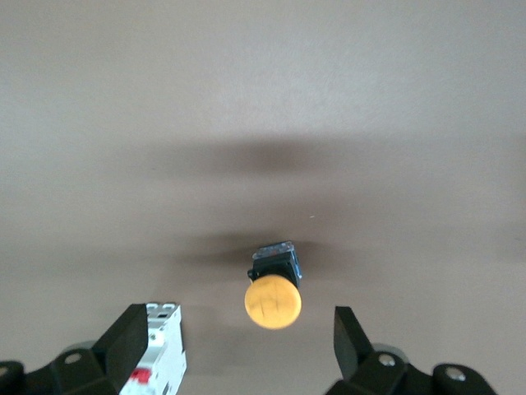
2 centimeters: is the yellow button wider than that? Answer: yes
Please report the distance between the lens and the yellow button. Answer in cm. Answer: 21.6 centimeters
